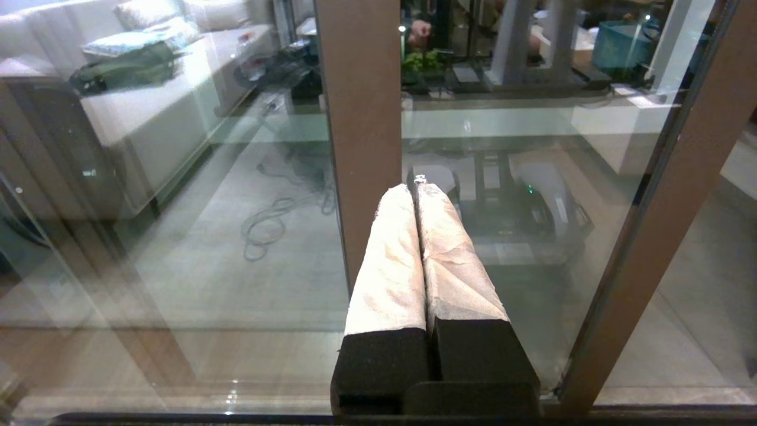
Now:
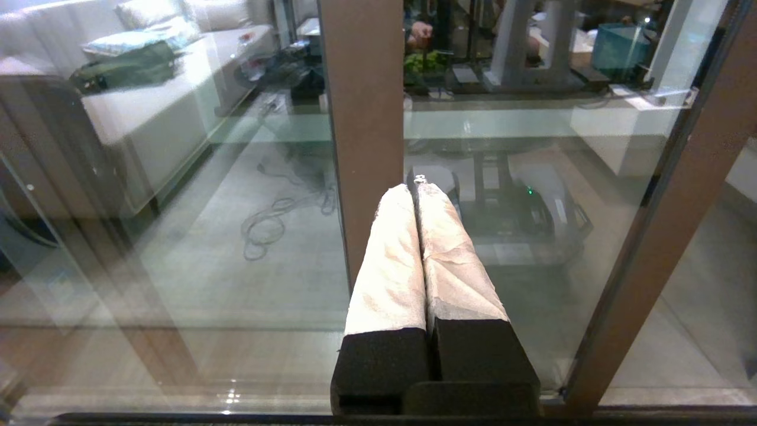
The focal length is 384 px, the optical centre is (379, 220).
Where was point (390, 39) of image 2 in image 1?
[387, 39]
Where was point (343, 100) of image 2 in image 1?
[340, 101]
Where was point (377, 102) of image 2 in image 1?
[376, 102]
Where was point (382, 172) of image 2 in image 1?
[380, 172]
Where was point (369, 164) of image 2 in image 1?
[370, 163]
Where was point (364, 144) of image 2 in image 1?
[364, 144]
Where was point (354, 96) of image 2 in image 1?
[354, 96]
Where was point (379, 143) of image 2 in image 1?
[380, 143]
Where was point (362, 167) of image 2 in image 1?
[363, 167]
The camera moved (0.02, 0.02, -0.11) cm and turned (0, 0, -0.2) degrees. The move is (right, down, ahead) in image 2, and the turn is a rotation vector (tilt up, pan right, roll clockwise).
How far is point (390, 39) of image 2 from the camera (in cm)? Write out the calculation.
Match in image 1: (387, 39)
Lens distortion: small
With the camera's turn undone = (387, 39) rotated by (0, 0, 0.2) degrees = (388, 39)
Shift in x = 388 - 390 = -2 px, too small to triangulate
Estimated depth ~ 31.8 cm
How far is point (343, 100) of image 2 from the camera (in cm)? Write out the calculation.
Match in image 1: (340, 101)
Lens distortion: small
With the camera's turn undone = (340, 101) rotated by (0, 0, 0.2) degrees = (340, 101)
Shift in x = 340 - 343 = -3 px, too small to triangulate
Estimated depth ~ 35.6 cm
